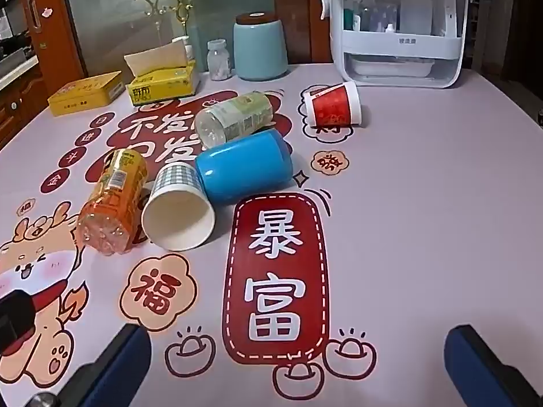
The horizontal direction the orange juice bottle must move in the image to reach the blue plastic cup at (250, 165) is right.
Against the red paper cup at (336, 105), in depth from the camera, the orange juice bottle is closer.
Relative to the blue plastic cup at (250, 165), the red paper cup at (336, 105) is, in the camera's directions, 10.7 centimeters to the right, 10.6 centimeters up and 10.5 centimeters forward.
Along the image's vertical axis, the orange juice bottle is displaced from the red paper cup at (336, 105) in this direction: down.
